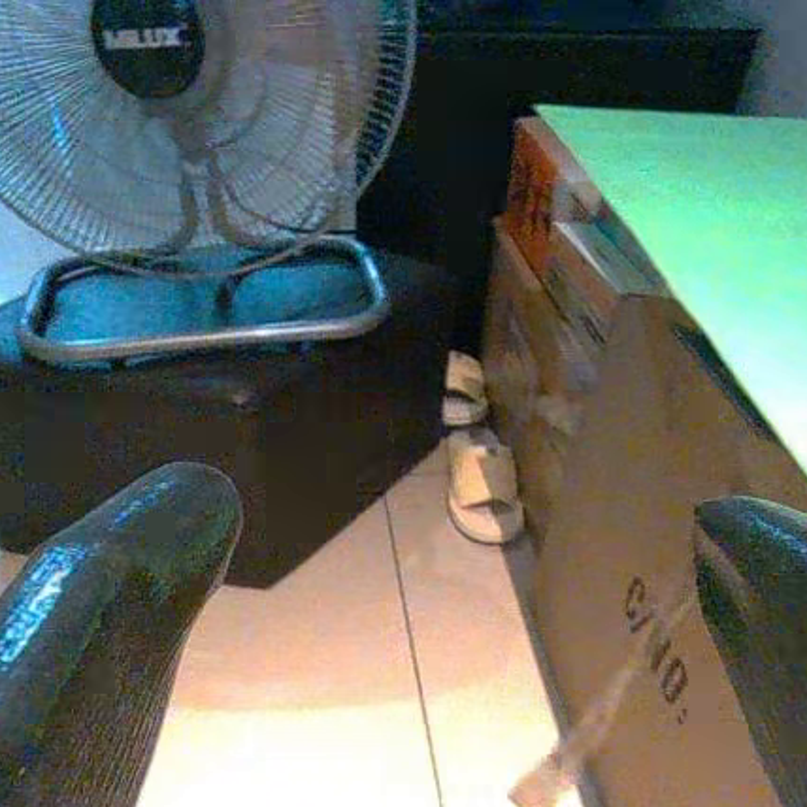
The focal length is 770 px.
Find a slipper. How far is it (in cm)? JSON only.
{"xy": [485, 508], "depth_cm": 101.9}
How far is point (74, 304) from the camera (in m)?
0.830
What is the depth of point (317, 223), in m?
0.825
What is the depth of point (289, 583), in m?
0.956
